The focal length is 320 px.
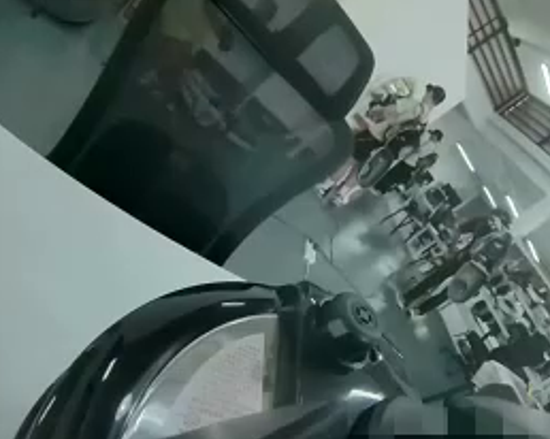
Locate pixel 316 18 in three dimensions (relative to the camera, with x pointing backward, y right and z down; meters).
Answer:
(-0.573, 0.057, -0.385)

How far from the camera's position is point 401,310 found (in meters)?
3.523

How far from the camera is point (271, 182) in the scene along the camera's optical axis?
0.723m

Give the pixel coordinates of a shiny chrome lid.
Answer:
(195, 393)

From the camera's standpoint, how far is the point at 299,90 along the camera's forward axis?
636 millimetres

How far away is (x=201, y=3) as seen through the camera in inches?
22.17

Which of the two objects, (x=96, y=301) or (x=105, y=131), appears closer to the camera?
(x=96, y=301)

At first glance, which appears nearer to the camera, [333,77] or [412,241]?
[333,77]

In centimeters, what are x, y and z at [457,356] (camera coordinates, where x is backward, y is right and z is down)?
(-350.3, 227.3, 183.3)

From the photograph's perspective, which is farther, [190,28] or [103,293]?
[190,28]

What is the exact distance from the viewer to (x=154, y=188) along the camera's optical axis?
2.329 ft

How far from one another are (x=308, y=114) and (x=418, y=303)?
340.4cm

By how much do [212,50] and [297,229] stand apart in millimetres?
2110

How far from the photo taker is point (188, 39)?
591 mm

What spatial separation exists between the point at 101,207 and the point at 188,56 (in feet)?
1.076

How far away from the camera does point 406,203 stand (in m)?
5.335

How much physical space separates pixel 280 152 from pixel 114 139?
1.097 feet

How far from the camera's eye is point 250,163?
703 millimetres
